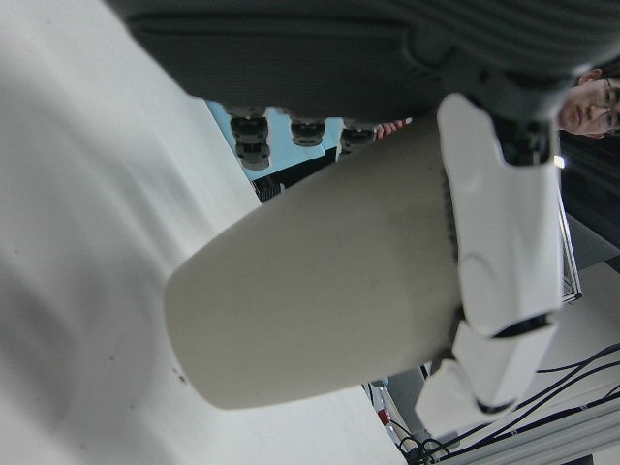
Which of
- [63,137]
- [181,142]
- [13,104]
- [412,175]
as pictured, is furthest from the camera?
[181,142]

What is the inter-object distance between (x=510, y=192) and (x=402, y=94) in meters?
0.031

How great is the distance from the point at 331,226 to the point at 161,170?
220 mm

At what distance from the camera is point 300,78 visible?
88 millimetres

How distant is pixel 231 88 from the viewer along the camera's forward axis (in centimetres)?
9.2

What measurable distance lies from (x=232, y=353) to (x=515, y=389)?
0.071m

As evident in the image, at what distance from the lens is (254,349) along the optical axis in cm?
11.9

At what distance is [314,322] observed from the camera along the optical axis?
0.363 feet

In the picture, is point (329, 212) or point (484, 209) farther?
point (329, 212)

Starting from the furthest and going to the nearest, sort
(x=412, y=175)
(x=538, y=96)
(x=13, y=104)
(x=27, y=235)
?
1. (x=13, y=104)
2. (x=27, y=235)
3. (x=412, y=175)
4. (x=538, y=96)

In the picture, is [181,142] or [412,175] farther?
[181,142]

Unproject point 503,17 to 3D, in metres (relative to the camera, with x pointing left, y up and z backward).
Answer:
(-0.026, 0.029, -0.061)

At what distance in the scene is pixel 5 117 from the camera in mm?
173

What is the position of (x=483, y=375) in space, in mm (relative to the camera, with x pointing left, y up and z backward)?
(-35, -29, -91)

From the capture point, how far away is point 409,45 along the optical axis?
0.253 feet

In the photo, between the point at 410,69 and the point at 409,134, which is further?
the point at 409,134

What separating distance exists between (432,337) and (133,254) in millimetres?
160

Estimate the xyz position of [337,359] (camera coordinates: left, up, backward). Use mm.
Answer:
(-7, -33, -114)

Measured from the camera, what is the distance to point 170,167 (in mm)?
317

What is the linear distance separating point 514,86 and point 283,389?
94mm

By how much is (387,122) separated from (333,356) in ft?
0.192

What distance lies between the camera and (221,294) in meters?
0.122

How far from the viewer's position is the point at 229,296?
12.1 cm
